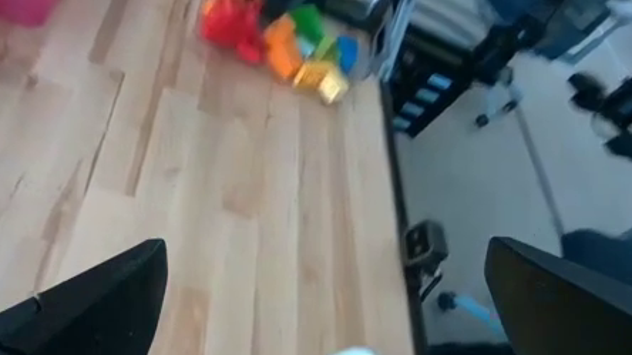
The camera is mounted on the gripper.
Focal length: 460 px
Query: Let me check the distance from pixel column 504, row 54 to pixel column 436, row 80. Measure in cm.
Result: My estimate is 12.6 cm.
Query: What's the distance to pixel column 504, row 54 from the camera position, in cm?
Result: It's about 86.1 cm away.
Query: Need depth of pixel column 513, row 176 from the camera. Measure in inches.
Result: Roughly 93.6 in.
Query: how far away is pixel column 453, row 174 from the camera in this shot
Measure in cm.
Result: About 214.8 cm.
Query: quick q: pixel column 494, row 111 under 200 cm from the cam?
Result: no
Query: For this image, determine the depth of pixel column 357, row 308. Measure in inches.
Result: 19.6 in or so.
